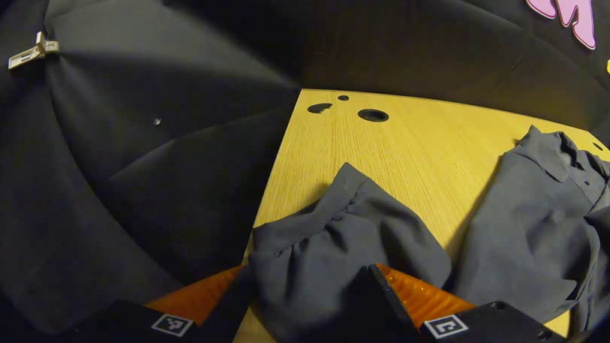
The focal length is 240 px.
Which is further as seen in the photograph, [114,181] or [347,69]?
[347,69]

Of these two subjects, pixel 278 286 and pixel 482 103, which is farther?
pixel 482 103

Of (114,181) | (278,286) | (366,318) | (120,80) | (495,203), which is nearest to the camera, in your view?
(366,318)

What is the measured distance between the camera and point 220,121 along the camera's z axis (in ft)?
1.45

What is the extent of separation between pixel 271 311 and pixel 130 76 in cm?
43.0

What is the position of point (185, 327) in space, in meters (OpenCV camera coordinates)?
(-0.046, 0.068, 0.065)

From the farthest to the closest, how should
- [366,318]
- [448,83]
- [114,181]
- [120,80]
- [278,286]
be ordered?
[448,83] > [114,181] > [120,80] > [278,286] > [366,318]

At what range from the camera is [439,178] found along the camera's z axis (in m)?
0.26

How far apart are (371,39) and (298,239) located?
0.40m

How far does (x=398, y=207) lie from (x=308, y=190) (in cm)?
9.8

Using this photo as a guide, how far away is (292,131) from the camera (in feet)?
1.17

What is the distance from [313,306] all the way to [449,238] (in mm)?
144

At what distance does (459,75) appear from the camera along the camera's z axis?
0.40 metres

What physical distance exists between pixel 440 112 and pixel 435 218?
0.31 m

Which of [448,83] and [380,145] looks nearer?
[380,145]

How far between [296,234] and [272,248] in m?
0.02

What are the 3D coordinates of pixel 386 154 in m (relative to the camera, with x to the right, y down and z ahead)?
(0.108, -0.024, 0.303)

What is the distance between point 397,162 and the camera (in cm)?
29.0

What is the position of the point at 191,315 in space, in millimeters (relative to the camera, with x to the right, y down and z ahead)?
(-51, 73, 79)

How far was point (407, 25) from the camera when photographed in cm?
32.6

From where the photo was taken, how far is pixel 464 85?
42.2 centimetres

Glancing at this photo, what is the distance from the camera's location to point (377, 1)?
294 mm

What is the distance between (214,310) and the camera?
0.290ft
